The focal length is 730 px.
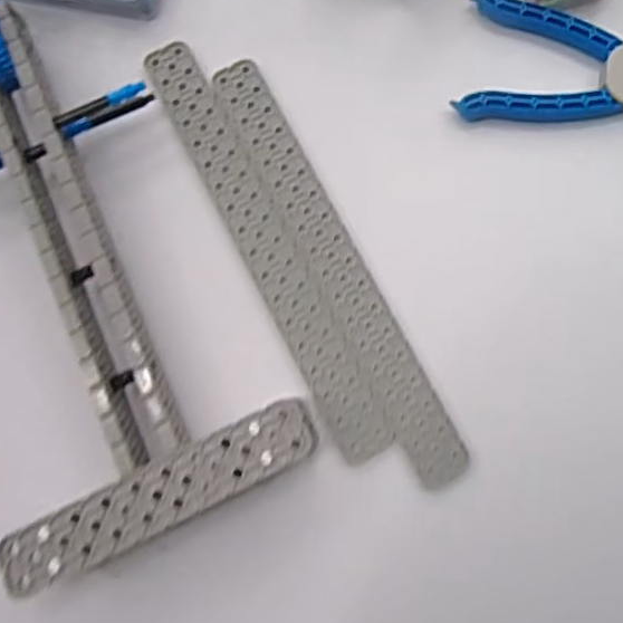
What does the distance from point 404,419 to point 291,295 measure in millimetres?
78

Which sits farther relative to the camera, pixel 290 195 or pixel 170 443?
pixel 290 195

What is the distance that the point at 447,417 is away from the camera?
340mm

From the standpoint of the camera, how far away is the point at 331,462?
1.138ft

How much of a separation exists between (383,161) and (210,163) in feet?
0.283

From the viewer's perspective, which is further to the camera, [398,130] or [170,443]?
[398,130]

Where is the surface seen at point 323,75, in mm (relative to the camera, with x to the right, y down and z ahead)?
(5, -122, 363)

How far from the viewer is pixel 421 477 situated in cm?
34.0

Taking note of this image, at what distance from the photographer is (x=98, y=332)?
1.144ft

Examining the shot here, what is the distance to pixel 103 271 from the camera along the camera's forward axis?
0.333 metres

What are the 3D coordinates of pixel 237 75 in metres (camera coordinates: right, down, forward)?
(-0.038, -0.122, 0.367)

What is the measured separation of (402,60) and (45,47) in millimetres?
190

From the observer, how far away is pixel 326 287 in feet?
1.156

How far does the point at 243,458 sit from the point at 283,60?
0.635 feet

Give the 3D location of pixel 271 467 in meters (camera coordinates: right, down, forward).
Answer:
(-0.014, 0.060, 0.316)

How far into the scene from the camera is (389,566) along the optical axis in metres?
0.340

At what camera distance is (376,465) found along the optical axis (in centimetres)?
34.4

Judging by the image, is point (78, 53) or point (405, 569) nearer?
point (405, 569)

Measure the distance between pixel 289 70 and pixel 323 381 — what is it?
15.6 centimetres

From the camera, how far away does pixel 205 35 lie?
1.222 feet

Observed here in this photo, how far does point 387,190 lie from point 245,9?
12.6 centimetres
